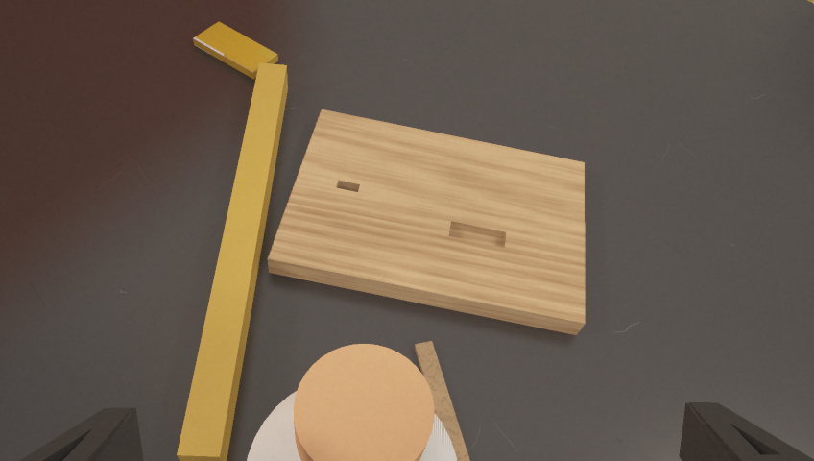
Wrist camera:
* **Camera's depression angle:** 53°
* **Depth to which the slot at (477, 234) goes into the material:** 0.007 m
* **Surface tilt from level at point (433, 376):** 0°
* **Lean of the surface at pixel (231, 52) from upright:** 89°
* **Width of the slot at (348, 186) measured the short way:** 0.006 m
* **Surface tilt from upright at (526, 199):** 90°
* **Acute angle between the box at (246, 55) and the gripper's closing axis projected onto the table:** 34°
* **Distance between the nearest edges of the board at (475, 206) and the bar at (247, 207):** 0.006 m
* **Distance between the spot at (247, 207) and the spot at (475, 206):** 0.129 m
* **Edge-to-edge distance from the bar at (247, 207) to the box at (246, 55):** 0.008 m
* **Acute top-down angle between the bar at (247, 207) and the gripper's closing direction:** 90°
